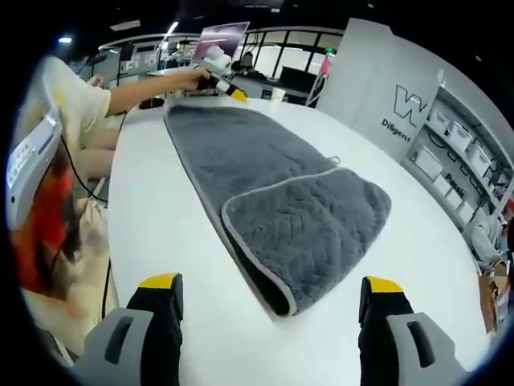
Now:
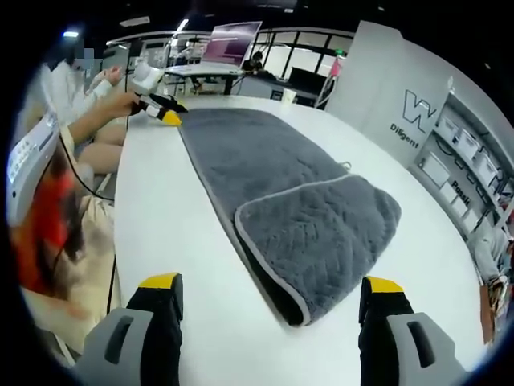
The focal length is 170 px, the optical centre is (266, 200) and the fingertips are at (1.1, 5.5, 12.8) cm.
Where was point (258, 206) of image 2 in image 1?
[243, 200]
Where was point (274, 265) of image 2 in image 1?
[259, 255]
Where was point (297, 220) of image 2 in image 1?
[283, 213]
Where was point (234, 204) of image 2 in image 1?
[222, 199]
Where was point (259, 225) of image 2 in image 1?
[245, 218]
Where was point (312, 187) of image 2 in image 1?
[298, 181]
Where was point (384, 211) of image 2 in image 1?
[373, 203]
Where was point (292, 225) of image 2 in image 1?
[278, 217]
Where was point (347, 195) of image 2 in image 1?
[335, 188]
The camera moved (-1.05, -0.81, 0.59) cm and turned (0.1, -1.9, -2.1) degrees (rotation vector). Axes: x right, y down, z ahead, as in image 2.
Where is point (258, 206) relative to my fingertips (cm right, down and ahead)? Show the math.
Match in image 1: (243, 200)
Lens distortion: small
With the camera's turn undone = (243, 200) rotated by (-0.1, 1.9, 2.1) degrees = (249, 200)
Parallax in x = 249 - 258 = -9 px, too small to triangulate
Estimated depth ~ 20.8 cm
Right of the camera = (x - centre x) * depth / focal length = (258 - 266) * 20.8 / 170 = -1.0 cm
Down from the camera = (y - centre y) * depth / focal length = (206 - 200) * 20.8 / 170 = 0.7 cm
From the fingertips = (right, down, depth) - fingertips = (-1.0, 0.7, 20.8) - (1.1, 5.5, 12.8) = (-2.1, -4.8, 8.0) cm
Between the fingers? no
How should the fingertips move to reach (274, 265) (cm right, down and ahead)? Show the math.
Match in image 1: (259, 255)
Lens distortion: small
With the camera's turn undone = (259, 255) rotated by (-0.1, 1.9, 2.1) degrees = (263, 255)
Parallax in x = 263 - 274 = -11 px
Pixels from centre = 263 - 266 = -3 px
Depth = (focal length * move right - pixels from centre * move ahead) / parallax = (170 * (-1.05) - (-3) * 0.59) / (-11) = (-178.5 - (-1.77)) / (-11) = -176.73 / (-11) = 16.1 cm
Right of the camera ~ 0.8 cm
Down from the camera ~ 6.5 cm
From the fingertips = (right, down, depth) - fingertips = (0.8, 6.5, 16.1) - (1.1, 5.5, 12.8) = (-0.3, 1.0, 3.3) cm
Between the fingers? no
